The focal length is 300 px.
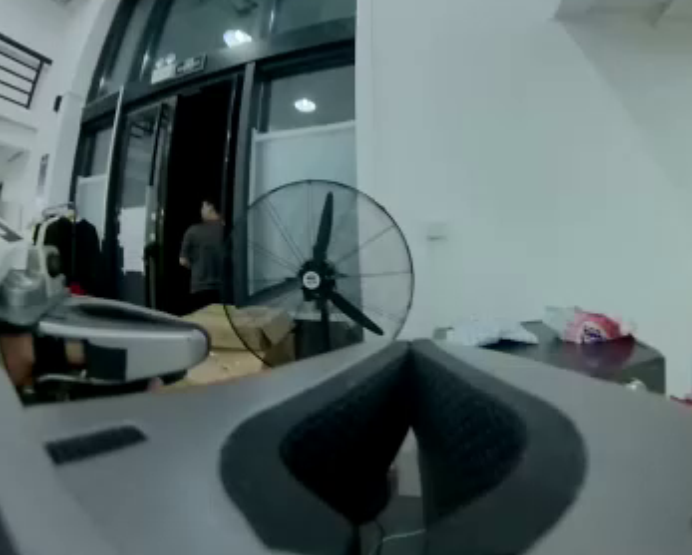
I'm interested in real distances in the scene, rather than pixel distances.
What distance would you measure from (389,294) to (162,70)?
283.0 cm

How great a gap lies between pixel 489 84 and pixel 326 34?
1273 millimetres

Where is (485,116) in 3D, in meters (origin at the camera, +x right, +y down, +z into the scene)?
(0.674, -0.764, 1.212)

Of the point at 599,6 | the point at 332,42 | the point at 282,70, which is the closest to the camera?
the point at 599,6

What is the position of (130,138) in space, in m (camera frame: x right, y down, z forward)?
(-2.182, -1.195, 2.531)

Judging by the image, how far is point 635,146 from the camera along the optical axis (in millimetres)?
969

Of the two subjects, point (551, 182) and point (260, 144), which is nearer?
point (551, 182)

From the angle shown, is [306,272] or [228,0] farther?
[228,0]

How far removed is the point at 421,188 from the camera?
4.490 feet

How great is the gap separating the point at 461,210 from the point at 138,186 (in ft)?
9.019

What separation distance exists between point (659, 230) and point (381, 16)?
194.9 centimetres

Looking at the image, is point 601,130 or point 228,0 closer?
point 601,130

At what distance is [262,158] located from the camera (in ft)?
6.762

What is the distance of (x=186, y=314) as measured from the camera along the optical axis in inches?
93.80

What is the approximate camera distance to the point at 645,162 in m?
0.963

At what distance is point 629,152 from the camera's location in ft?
3.235

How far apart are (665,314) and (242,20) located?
3778mm

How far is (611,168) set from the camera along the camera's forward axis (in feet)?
3.394

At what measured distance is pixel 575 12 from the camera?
92.3cm

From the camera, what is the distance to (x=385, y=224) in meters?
1.212

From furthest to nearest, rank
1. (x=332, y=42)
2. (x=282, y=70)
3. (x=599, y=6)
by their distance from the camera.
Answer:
(x=282, y=70) → (x=332, y=42) → (x=599, y=6)

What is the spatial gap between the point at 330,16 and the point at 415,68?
122.2 centimetres

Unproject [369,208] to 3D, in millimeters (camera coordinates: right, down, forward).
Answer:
(94, -277, 1210)
